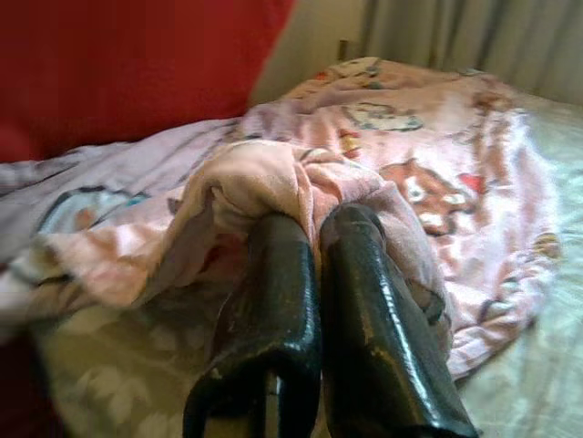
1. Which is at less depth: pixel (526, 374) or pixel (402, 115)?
Pixel (526, 374) is the nearer one.
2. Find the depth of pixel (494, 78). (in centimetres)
About 119.2 centimeters.
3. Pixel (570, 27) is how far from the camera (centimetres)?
About 116.0 centimeters from the camera.
